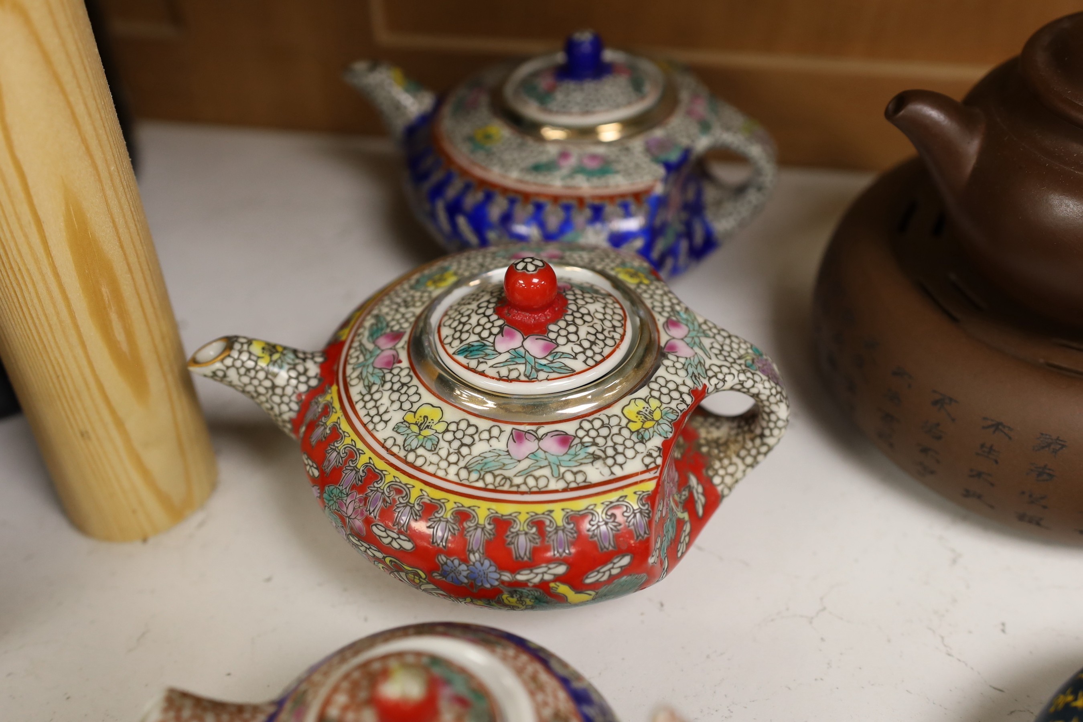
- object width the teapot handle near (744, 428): 27 mm
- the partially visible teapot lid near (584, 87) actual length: 57 mm
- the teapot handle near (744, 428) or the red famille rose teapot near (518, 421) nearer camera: The red famille rose teapot
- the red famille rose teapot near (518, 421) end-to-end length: 161 mm
